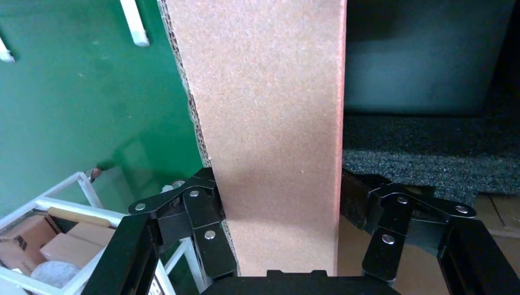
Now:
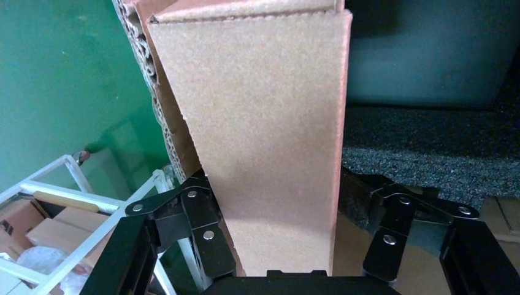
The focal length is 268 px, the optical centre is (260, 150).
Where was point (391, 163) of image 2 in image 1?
[389, 163]
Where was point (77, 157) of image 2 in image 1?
[89, 174]
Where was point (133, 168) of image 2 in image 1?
[143, 184]
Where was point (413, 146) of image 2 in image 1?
[409, 148]
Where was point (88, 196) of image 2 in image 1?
[99, 212]
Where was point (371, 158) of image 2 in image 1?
[370, 160]
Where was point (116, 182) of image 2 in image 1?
[126, 198]
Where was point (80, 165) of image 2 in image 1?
[91, 181]
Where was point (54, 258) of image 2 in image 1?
[67, 272]
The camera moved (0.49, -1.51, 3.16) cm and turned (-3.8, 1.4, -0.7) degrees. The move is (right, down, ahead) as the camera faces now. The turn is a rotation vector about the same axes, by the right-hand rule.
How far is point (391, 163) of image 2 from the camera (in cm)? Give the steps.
Same point in image 1: (389, 163)
Lens distortion: small
Corrected for the turn = (389, 163) rotated by (3.8, -1.4, 0.7) degrees = (381, 147)
Shift in y = 147 - 163 = -16 px
Pixels from centre = 147 - 150 = -3 px
Depth = (focal length * move down - pixels from centre * move ahead) / shift = (268 * (-1.51) - (-3) * 3.16) / (-16) = (-404.68 - (-9.48)) / (-16) = -395.2 / (-16) = 24.7 cm
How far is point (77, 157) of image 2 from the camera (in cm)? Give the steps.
Same point in image 1: (89, 174)
Lens distortion: small
Corrected for the turn = (89, 174) rotated by (3.8, -1.4, 0.7) degrees = (80, 154)
Shift in x = 80 - 77 = 3 px, too small to triangulate
Depth: about 210.2 cm
